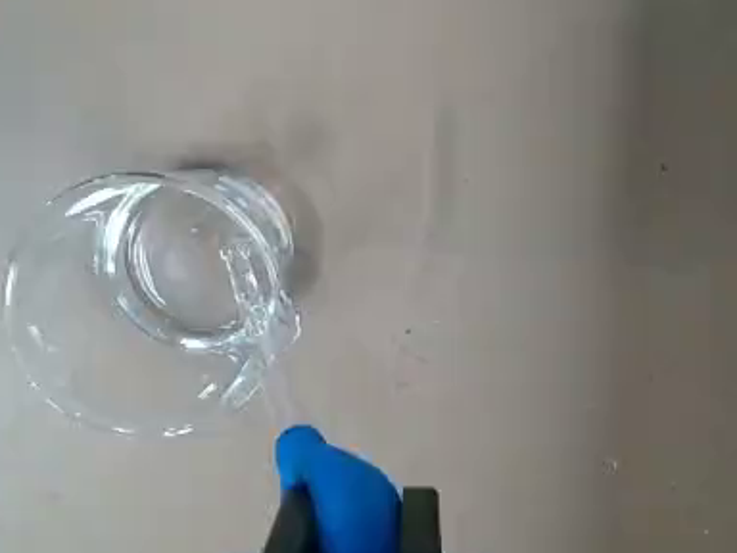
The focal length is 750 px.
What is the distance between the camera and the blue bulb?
13.8 centimetres
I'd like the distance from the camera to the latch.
not in this picture
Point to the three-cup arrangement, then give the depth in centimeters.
no three-cup arrangement in this image
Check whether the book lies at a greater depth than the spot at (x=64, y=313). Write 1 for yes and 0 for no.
book not found
